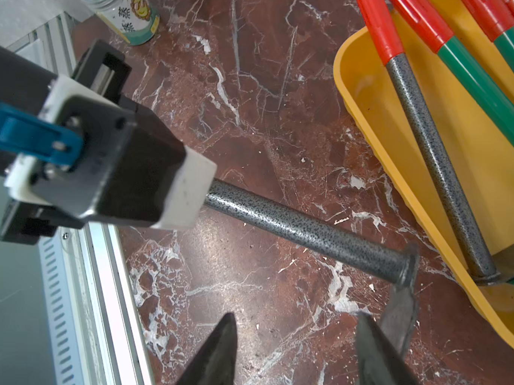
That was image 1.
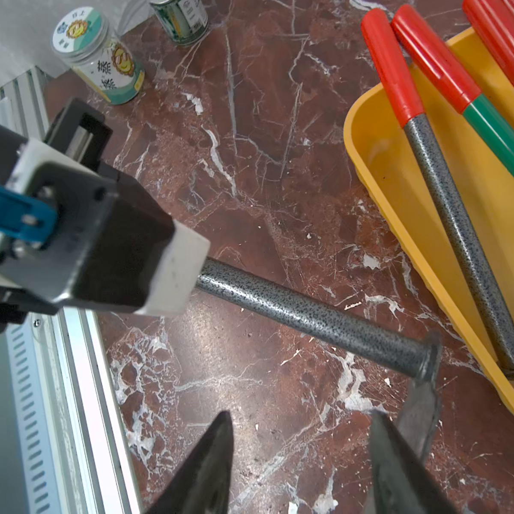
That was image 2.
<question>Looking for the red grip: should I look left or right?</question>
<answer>Right.</answer>
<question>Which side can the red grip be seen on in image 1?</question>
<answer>Right.</answer>
